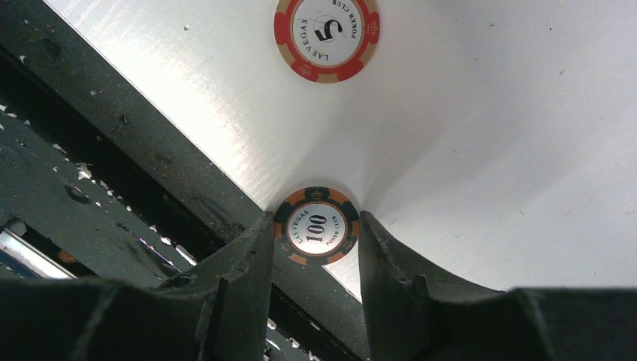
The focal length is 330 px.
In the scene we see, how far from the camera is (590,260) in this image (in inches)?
6.60

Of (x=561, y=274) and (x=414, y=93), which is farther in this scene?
(x=561, y=274)

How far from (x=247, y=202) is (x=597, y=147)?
0.532 feet

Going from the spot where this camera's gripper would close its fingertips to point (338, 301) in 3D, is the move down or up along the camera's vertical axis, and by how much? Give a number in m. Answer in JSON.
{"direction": "down", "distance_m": 0.048}

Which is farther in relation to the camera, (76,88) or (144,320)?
(76,88)

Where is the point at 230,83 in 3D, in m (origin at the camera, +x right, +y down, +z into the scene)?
(-0.036, -0.039, 0.128)

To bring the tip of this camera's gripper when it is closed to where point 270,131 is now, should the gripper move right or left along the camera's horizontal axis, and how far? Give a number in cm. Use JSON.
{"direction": "left", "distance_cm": 2.0}

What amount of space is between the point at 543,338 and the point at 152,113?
144 millimetres

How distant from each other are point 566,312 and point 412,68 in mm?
115

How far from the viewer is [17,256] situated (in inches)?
5.74

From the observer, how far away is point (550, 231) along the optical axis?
0.16m

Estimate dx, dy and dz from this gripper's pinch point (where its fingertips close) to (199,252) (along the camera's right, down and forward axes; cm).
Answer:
(-5.7, 1.7, 0.5)

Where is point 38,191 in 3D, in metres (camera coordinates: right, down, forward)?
(-0.121, 0.005, 0.137)

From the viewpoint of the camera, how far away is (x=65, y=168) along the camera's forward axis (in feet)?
0.44

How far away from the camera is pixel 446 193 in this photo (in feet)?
0.49

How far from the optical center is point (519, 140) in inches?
5.63

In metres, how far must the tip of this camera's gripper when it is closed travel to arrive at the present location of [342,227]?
0.01

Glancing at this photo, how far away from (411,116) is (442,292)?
0.09m

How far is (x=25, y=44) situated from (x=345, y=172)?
0.14m

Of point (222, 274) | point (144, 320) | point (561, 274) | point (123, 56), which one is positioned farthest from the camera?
point (561, 274)

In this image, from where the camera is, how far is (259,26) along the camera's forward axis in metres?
0.12

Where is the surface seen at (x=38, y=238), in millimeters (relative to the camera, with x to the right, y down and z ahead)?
(-129, 26, 146)

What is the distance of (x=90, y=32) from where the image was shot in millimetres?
119

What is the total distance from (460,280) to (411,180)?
7.5cm

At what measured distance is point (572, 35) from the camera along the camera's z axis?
0.423 ft

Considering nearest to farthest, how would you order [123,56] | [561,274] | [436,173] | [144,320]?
[144,320] < [123,56] < [436,173] < [561,274]

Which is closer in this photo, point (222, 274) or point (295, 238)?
point (222, 274)
